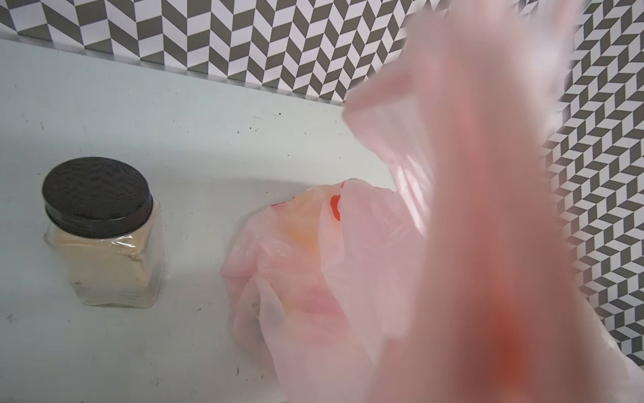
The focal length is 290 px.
Operator: Point 588,78: how much farther than the jar at 103,232? (in inches) No need to be exact.
Robot: 13 inches
Operator: farther from camera: point 115,277 than point 193,67? (Y/N)
Robot: N
Operator: Depth to point 172,376, please. (in inches) No need to be exact.
Robot: 9 inches
